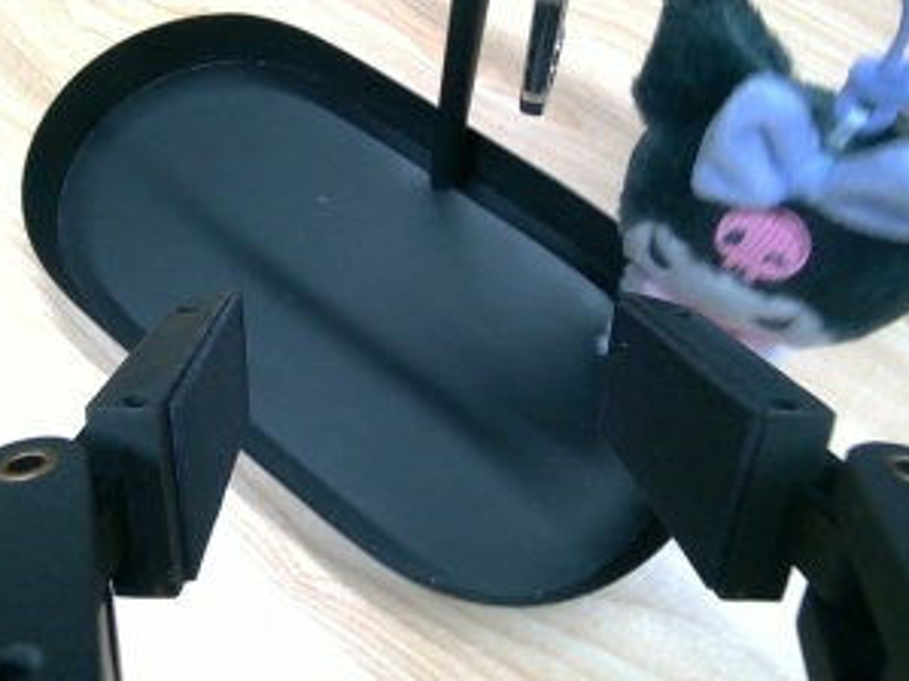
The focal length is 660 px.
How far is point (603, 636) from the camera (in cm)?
23.1
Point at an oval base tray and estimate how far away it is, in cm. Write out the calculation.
Location: (229, 174)
Opposite edges: (82, 71), (649, 511)
Size in pixels = √((649 − 82)² + (511 − 71)²) = 718 px
Real size ≈ 29.6 cm
Depth = focal length × real size / size in pixels = 660 × 29.6 / 718 = 27.2 cm
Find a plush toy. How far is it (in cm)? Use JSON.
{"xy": [810, 202], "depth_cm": 14.7}
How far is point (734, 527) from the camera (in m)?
0.072
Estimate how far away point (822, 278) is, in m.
0.153
